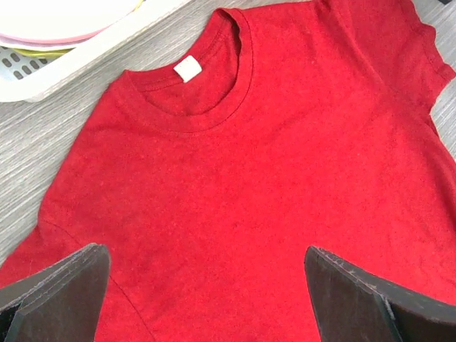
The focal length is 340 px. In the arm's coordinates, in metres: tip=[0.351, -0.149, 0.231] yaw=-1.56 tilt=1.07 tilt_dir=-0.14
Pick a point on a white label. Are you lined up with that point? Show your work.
White label: pixel (189, 69)
Spot straight below the gripper: (153, 263)
Offset right in the picture: about 0.032 m
Offset up in the picture: about 0.215 m
Picture right, in the arm's axes = (cos(yaw), sin(yaw)) = (cos(-1.56), sin(-1.56)) = (0.011, -1.000)
Picture up, in the arm's axes = (-sin(yaw), cos(yaw)) = (1.000, 0.011)
Move = offset right * picture right + offset up * picture up = 0.032 * (0.011, -1.000) + 0.215 * (1.000, 0.011) = (0.215, -0.030) m
Target = tip + move = (0.351, -0.149) + (0.215, -0.030) = (0.566, -0.179) m
Length of the move = sqrt(0.215^2 + (-0.030)^2) = 0.217 m
Lined up (within 0.02 m)? 0.217 >= 0.02, so no
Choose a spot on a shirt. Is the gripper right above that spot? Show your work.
Shirt: pixel (301, 143)
Spot straight below the gripper: (153, 263)
Offset right in the picture: about 0.176 m
Offset up in the picture: about 0.147 m
Picture right, in the arm's axes = (cos(yaw), sin(yaw)) = (cos(-1.56), sin(-1.56)) = (0.011, -1.000)
Picture up, in the arm's axes = (-sin(yaw), cos(yaw)) = (1.000, 0.011)
Move = offset right * picture right + offset up * picture up = 0.176 * (0.011, -1.000) + 0.147 * (1.000, 0.011) = (0.149, -0.174) m
Target = tip + move = (0.351, -0.149) + (0.149, -0.174) = (0.500, -0.323) m
Length of the move = sqrt(0.149^2 + (-0.174)^2) = 0.229 m
Lined up (within 0.02 m)? 0.229 >= 0.02, so no
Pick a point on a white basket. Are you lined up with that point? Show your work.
White basket: pixel (5, 70)
Spot straight below the gripper: (153, 263)
Offset right in the picture: about -0.149 m
Offset up in the picture: about 0.184 m
Picture right, in the arm's axes = (cos(yaw), sin(yaw)) = (cos(-1.56), sin(-1.56)) = (0.011, -1.000)
Picture up, in the arm's axes = (-sin(yaw), cos(yaw)) = (1.000, 0.011)
Move = offset right * picture right + offset up * picture up = -0.149 * (0.011, -1.000) + 0.184 * (1.000, 0.011) = (0.182, 0.151) m
Target = tip + move = (0.351, -0.149) + (0.182, 0.151) = (0.533, 0.002) m
Length of the move = sqrt(0.182^2 + 0.151^2) = 0.236 m
Lined up (within 0.02 m)? 0.236 >= 0.02, so no
